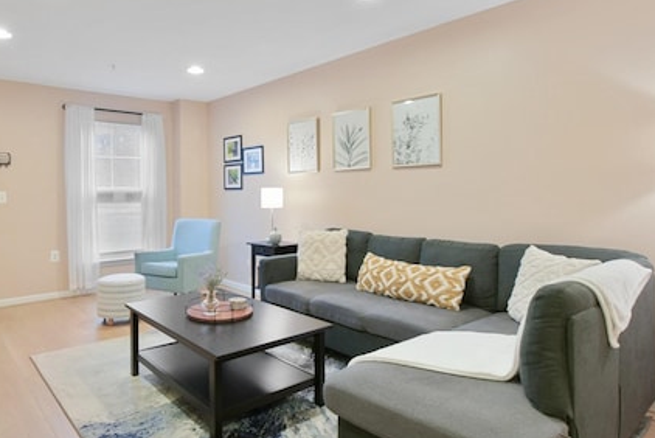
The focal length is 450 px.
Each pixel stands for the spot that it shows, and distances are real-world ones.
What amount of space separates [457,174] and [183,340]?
223 cm

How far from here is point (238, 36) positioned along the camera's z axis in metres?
3.35

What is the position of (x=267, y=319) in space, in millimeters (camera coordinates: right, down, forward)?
(-372, 593, 2685)

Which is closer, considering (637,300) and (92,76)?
(637,300)

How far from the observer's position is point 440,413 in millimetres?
1638

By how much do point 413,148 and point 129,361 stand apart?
8.68 feet

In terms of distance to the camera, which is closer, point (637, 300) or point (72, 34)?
point (637, 300)

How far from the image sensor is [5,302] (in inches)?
170

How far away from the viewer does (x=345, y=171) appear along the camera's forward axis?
4.14 meters

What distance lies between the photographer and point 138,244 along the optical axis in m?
5.39

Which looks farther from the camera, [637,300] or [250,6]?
[250,6]

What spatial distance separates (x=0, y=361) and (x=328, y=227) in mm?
2860

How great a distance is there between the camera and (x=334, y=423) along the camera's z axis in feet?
7.93

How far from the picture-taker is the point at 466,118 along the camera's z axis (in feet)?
10.9

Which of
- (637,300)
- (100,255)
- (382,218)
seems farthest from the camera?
(100,255)

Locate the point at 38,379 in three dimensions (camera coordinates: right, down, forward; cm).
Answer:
(-188, 104, 273)

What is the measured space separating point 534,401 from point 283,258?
7.80ft

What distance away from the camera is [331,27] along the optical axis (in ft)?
10.8

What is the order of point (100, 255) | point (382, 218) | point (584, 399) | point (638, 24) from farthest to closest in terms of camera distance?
point (100, 255), point (382, 218), point (638, 24), point (584, 399)

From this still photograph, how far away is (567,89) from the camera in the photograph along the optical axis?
9.44ft

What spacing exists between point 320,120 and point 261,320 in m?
2.30

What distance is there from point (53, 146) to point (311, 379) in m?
4.02

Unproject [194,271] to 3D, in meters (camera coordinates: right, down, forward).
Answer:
(-1.35, 0.52, 4.39)
